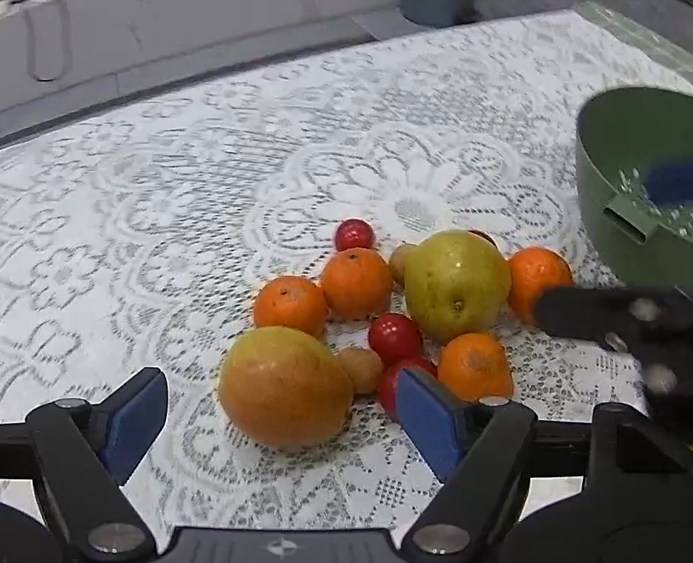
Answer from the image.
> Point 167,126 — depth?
52.0 cm
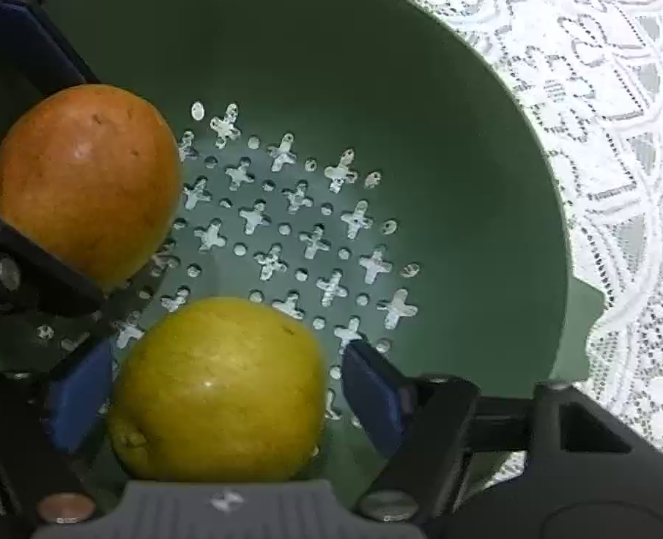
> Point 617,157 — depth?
28.7 cm
